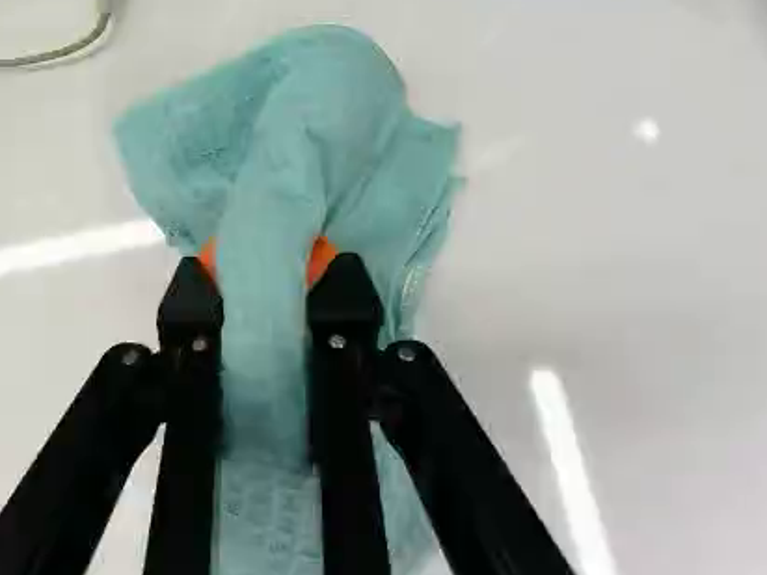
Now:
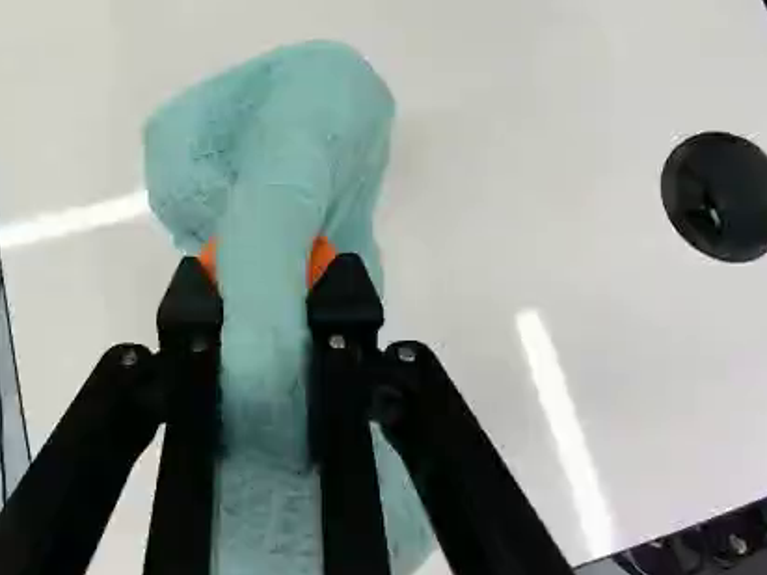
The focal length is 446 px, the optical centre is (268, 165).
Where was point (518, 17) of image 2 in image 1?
[737, 240]
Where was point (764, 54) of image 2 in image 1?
out of view
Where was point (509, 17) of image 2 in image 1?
[723, 240]
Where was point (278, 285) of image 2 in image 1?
moved
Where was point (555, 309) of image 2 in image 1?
out of view
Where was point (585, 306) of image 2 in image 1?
out of view
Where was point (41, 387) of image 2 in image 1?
out of view
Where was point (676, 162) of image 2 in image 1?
out of view
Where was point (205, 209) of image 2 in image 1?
moved
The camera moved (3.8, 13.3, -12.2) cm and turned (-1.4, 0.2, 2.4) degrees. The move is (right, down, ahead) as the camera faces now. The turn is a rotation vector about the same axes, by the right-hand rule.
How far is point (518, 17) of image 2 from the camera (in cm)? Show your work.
Same point in image 1: (737, 240)
Lens distortion: too large to triangulate
Depth by eye ≈ 33.4 cm
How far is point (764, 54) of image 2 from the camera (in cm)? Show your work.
Same point in image 1: out of view, so can't triangulate
Depth by eye ≈ 32.0 cm
